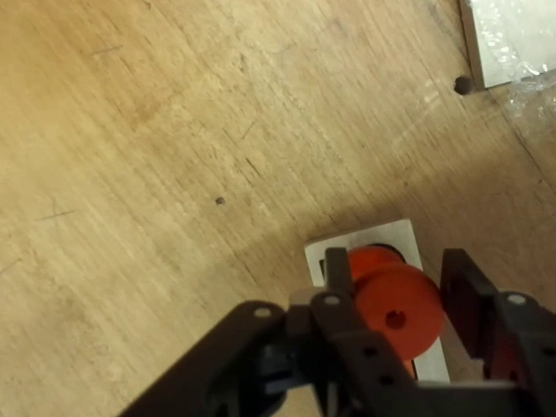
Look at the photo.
Q: Tell me how far into the scene the red disc @ (405, 295) sits, measured from the camera. Reply in plain English.
A: It's 15.7cm away.
Q: how far apart the red disc @ (405, 295) and the point at (266, 251)
Reply in plain English.
A: They're about 9.7cm apart.
Q: Depth-wise, which is further back, the point at (524, 177) or the point at (378, 333)? Reply in plain English.
A: The point at (524, 177) lies farther out.
Q: I want to know how far the point at (16, 131) is from the camera. Reply in plain English.
A: 24.3cm or so.
Q: the camera and the point at (486, 322) less than 8cm apart? (Y/N)
A: N
Q: Camera distance of the point at (286, 326)? Reply in plain English.
A: About 12.1cm from the camera.
